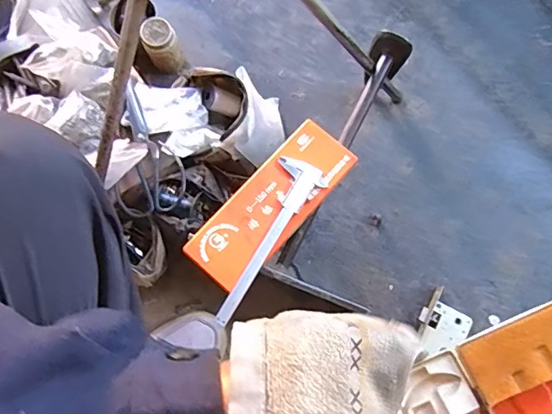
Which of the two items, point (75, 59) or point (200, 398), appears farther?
point (75, 59)

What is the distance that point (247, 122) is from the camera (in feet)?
2.161

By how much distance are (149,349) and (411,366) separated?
0.163 m

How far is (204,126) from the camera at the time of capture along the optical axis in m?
0.687

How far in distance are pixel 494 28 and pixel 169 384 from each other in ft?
2.631

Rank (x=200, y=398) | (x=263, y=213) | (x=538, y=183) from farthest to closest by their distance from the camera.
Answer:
(x=538, y=183) → (x=263, y=213) → (x=200, y=398)

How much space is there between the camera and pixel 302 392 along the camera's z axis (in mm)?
268

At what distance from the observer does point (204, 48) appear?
789 mm

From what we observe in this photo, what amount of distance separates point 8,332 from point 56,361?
1.11 inches

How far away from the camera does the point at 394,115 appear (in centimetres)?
78.1

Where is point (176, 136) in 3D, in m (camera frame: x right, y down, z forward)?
(-0.135, -0.096, 0.673)

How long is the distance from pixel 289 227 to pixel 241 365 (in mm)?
346

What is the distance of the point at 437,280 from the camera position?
72.3 centimetres

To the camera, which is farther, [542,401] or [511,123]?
[511,123]

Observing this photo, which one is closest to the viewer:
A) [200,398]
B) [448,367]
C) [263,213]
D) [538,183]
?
[200,398]

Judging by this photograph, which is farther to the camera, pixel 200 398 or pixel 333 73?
pixel 333 73

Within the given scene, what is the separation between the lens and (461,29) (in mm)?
829

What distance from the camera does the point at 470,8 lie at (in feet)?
2.747

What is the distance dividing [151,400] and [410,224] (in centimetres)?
55.4

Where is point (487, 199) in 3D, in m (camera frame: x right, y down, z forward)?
(0.329, -0.012, 0.765)

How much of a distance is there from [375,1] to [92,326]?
741 millimetres

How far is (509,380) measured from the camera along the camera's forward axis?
0.290 meters

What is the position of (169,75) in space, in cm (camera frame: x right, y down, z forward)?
(-16.6, -20.6, 77.1)
